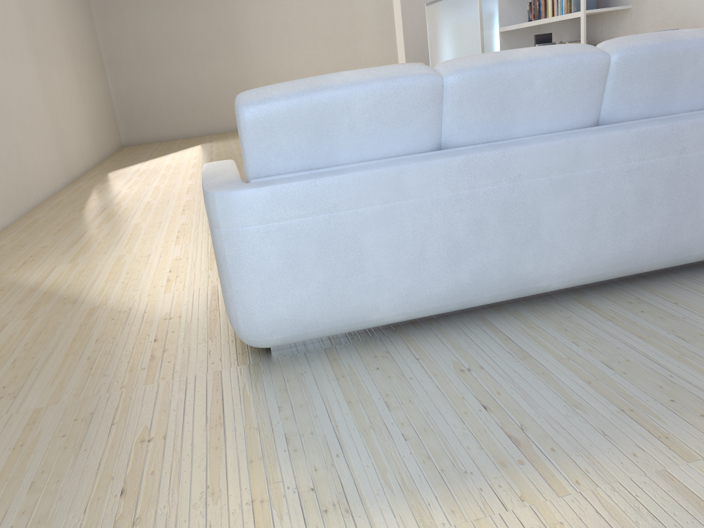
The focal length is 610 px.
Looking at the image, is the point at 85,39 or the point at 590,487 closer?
the point at 590,487

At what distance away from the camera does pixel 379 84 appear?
6.00ft

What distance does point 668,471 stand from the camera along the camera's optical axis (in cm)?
125

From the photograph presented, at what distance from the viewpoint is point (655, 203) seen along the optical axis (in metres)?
2.07

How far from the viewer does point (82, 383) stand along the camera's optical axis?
1.98 meters

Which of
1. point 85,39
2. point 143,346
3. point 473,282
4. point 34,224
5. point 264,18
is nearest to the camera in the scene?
point 473,282

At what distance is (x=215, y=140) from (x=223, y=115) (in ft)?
5.16

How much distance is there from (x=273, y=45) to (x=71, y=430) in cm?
1080

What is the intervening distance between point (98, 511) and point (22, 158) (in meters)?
5.06

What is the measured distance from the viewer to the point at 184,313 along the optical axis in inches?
97.6

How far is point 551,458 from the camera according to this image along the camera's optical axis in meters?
1.34

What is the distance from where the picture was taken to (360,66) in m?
11.9

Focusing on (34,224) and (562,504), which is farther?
(34,224)

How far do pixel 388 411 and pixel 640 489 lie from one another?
62 centimetres

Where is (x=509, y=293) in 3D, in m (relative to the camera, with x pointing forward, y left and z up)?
(2.06, -0.53, -0.10)

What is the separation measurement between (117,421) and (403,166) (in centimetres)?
111

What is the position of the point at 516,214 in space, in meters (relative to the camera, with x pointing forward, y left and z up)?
(1.96, -0.53, 0.16)

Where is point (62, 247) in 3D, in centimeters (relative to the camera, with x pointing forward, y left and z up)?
(392, 186, 11)

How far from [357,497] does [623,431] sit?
2.07 feet

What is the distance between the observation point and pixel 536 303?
2153mm

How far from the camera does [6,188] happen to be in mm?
4993

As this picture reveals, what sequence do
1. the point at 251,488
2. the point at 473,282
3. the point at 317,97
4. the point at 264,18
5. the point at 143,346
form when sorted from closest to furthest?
the point at 251,488, the point at 317,97, the point at 473,282, the point at 143,346, the point at 264,18
